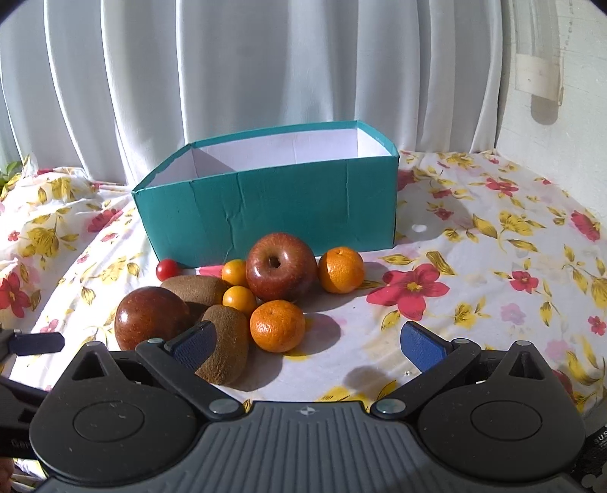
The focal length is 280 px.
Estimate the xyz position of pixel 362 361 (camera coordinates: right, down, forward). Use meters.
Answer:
(0.043, 0.082, 0.206)

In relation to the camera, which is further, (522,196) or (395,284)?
(522,196)

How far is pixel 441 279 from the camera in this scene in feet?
0.88

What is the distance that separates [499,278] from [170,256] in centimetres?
37.5

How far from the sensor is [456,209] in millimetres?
374

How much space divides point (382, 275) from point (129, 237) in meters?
0.39

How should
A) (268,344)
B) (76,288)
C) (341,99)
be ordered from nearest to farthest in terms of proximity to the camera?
(268,344)
(76,288)
(341,99)

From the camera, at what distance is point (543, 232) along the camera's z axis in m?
0.31

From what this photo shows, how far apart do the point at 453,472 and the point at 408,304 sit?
0.22 m

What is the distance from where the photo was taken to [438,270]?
0.28 meters

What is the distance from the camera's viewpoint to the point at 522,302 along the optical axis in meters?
0.23

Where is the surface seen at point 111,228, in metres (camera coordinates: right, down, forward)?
(-0.373, -0.051, 0.446)

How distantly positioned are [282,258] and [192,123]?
0.40m

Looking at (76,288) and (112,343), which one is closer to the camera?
(112,343)

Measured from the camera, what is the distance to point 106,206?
50.0cm

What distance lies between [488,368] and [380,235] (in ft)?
0.79

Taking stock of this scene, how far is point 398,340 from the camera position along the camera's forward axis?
0.22 m

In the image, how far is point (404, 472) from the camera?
0.04 metres

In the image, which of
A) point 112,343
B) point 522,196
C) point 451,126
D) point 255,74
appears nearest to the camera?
point 112,343

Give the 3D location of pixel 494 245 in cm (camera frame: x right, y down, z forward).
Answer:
(23.6, -1.2, 30.1)

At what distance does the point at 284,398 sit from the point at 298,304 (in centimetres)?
9.6

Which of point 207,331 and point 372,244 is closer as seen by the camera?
point 207,331

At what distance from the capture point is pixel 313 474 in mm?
38
